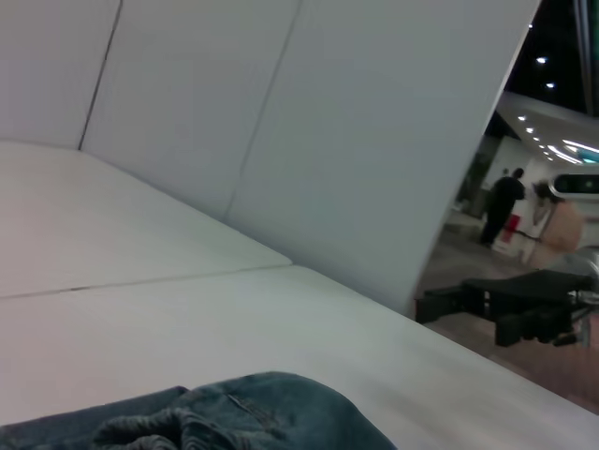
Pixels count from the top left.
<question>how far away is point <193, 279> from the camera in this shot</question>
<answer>About 70.8 centimeters.</answer>
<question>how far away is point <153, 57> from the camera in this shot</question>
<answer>About 110.7 centimeters.</answer>
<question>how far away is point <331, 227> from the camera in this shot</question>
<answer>About 96.6 centimeters.</answer>
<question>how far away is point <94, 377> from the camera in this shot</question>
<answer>About 42.8 centimeters.</answer>
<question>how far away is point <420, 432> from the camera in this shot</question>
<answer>About 52.7 centimeters.</answer>
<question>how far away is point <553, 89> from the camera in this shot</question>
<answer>About 543.8 centimeters.</answer>
